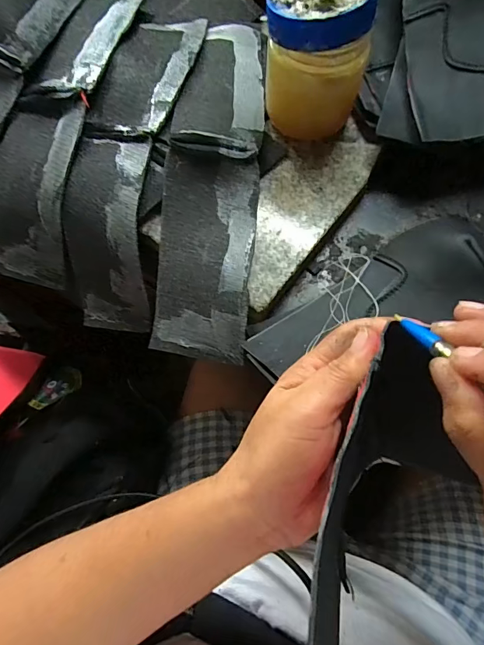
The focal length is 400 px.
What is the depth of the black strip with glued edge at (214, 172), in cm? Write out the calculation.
Opposite edges: (223, 25), (195, 357)
True size ~ 27.3 cm
Apparent size = sqrt((223 - 195)**2 + (357 - 25)**2) = 333 px
Depth = focal length * true size / apparent size = 400 * 27.3 / 333 = 32.8 cm
